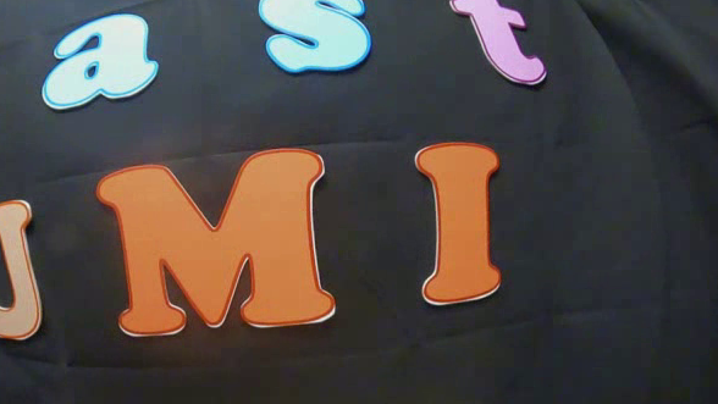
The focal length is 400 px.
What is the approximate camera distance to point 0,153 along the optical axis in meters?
0.478

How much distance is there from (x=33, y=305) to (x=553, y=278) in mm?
968

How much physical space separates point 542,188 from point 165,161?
65.4 centimetres

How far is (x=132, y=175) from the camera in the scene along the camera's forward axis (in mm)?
526

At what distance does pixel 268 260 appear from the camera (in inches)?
22.39

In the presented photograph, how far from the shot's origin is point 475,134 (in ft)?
2.169

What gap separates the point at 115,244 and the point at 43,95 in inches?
13.42

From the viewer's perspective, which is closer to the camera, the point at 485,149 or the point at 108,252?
the point at 108,252

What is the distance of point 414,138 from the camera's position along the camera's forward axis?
63.3cm

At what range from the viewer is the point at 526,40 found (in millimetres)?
704

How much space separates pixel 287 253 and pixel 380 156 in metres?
0.223

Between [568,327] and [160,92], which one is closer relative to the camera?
[160,92]

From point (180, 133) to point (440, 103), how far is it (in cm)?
42.5

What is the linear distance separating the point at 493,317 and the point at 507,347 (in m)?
0.081

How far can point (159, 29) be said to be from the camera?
1.830ft

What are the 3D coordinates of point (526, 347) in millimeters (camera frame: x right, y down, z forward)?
(350, 292, 680)

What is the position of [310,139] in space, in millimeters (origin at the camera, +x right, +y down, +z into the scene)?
(-69, -109, 596)

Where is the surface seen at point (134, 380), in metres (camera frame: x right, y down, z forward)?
(-0.365, 0.337, 0.516)

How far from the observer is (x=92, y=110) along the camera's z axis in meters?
0.522

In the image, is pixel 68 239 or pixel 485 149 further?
pixel 485 149

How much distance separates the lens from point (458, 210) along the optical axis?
64.3 cm
